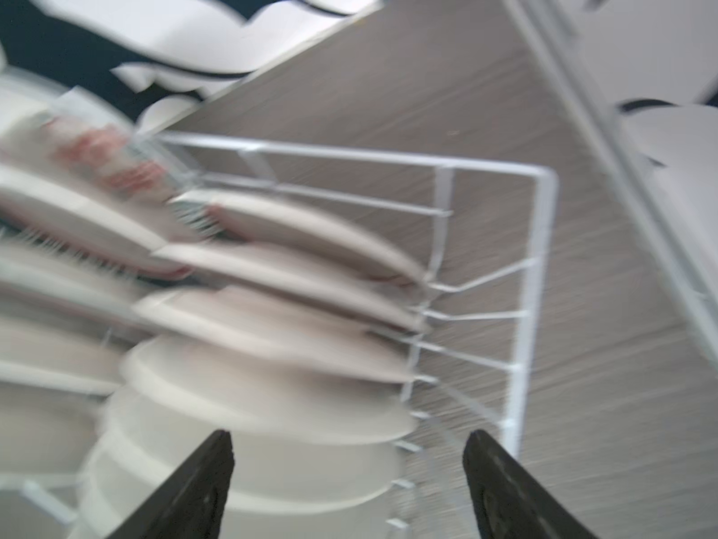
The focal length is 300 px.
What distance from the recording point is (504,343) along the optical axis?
0.853ft

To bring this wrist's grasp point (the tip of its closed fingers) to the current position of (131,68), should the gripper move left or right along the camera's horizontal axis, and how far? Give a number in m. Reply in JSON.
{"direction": "left", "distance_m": 0.279}

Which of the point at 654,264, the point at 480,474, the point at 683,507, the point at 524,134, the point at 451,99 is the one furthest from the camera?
the point at 451,99

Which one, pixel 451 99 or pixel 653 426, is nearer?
pixel 653 426

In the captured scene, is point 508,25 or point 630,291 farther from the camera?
point 508,25

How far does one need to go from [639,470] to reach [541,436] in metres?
0.06

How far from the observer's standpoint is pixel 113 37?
33.5cm

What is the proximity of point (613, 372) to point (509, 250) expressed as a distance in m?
0.12

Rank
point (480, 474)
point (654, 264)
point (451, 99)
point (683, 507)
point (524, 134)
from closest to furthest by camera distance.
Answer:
point (480, 474)
point (683, 507)
point (654, 264)
point (524, 134)
point (451, 99)

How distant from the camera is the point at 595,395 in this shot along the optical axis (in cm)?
23.7

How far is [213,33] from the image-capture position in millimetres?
364

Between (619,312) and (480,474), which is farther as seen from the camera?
(619,312)

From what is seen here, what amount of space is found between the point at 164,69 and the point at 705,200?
57.8 cm

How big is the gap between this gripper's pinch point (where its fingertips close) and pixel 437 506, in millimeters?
208

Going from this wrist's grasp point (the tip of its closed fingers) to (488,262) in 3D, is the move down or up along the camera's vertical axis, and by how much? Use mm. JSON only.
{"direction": "up", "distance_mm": 57}

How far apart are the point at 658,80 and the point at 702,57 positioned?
0.03 m

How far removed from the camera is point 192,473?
2.96 inches

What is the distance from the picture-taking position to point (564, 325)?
0.25 metres

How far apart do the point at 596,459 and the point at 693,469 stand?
0.06 m

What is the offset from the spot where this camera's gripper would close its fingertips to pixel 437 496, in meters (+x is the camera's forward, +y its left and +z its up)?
(0.152, -0.066, -0.122)

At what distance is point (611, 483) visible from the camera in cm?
22.2

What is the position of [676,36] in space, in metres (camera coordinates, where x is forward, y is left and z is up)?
(0.237, -0.243, 0.166)

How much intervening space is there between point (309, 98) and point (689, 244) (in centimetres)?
40.8

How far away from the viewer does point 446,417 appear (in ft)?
0.84

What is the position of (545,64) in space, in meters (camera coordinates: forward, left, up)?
(0.317, -0.193, 0.198)

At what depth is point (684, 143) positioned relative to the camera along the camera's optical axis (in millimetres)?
257

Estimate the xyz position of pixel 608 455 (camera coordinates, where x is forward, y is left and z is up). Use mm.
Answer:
(226, -186, -129)
